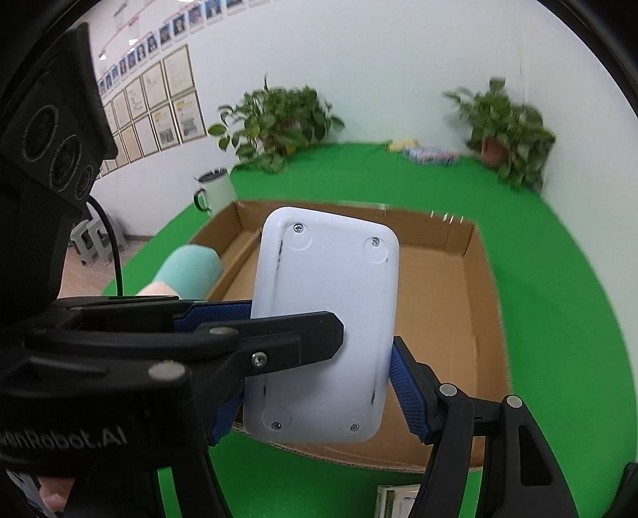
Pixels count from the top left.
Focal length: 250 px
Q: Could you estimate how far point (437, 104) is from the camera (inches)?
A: 30.8 in.
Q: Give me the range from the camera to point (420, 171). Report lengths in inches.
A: 28.6 in.
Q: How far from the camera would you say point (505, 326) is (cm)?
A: 29.5 cm.
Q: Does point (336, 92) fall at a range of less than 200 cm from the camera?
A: Yes.
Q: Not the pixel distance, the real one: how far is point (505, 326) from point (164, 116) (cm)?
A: 198.9 cm.
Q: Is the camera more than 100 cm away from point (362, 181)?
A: No.
